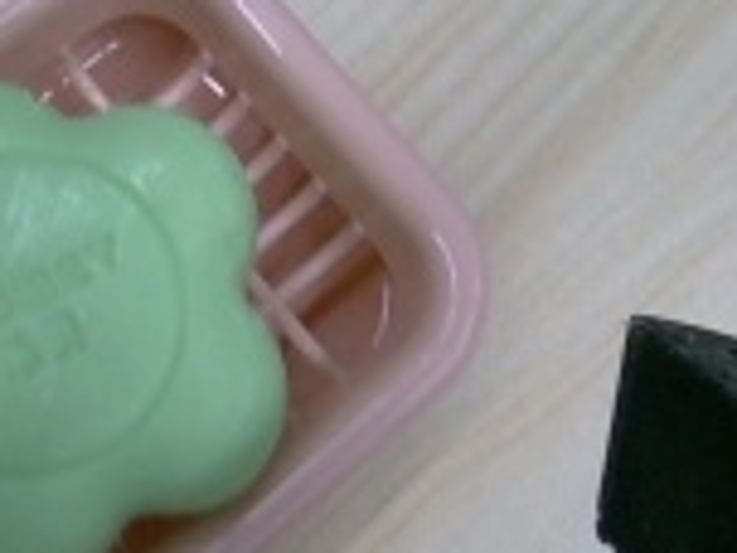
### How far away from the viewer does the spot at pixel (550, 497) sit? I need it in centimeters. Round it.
About 18 centimeters

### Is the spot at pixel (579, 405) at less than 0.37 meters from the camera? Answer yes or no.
Yes

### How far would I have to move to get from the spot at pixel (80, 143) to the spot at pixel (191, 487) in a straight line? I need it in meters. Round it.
About 0.04 meters

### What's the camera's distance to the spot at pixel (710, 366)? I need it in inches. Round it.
About 4 inches

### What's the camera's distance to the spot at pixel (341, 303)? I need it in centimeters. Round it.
About 17 centimeters

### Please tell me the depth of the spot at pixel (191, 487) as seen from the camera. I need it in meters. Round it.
About 0.12 meters

